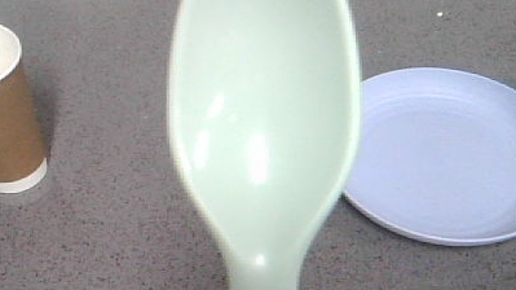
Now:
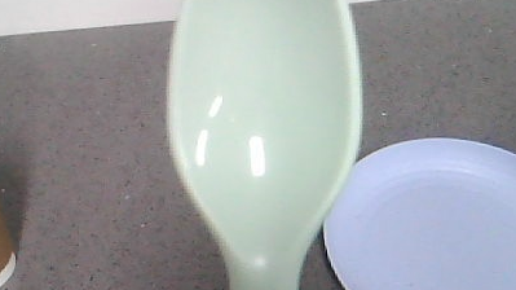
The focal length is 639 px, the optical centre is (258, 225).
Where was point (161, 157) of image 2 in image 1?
hidden
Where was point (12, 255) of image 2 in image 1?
[44, 160]
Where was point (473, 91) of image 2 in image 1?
[463, 33]
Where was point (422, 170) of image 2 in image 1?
[412, 96]
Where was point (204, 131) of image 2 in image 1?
moved
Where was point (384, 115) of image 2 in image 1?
[380, 53]
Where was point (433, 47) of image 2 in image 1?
out of view
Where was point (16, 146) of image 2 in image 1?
[46, 74]
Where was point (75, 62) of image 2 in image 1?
[100, 5]
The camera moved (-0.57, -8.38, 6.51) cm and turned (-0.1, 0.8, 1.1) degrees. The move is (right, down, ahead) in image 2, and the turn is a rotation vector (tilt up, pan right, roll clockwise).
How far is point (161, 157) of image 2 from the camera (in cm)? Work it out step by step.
Match in image 1: hidden, so can't triangulate
Depth ~ 61.7 cm
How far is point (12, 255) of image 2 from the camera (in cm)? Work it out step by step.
Match in image 1: (44, 160)
Lens distortion: small
Corrected for the turn = (44, 160) rotated by (0.1, -0.8, -1.1) degrees = (33, 163)
Disparity in y = 163 - 255 = -92 px
Pixels from centre = 163 - 225 = -62 px
Depth = (focal length * move down - pixels from centre * move ahead) / disparity = (639 * (-8.38) - (-62) * 6.51) / (-92) = (-5354.82 - (-403.62)) / (-92) = -4951.2 / (-92) = 53.8 cm
